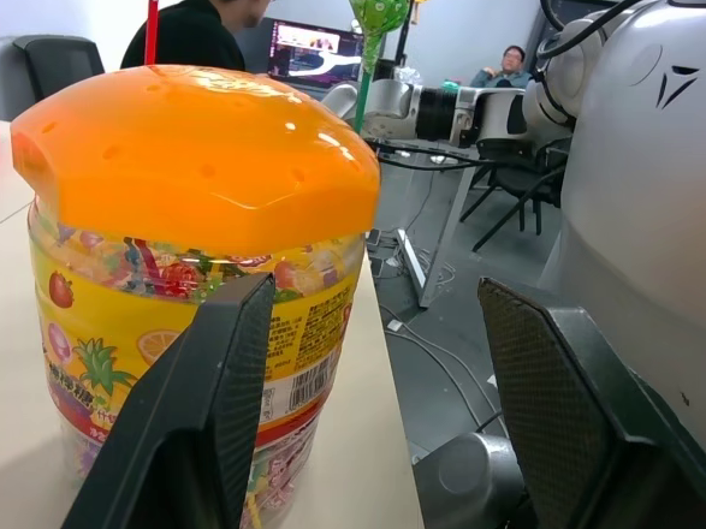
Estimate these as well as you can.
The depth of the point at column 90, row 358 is 149 millimeters.
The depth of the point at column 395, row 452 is 299 millimeters.
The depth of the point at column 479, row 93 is 473 millimeters.
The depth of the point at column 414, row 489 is 278 millimeters.
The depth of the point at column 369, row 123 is 491 millimeters.
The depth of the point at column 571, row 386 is 67 millimeters.
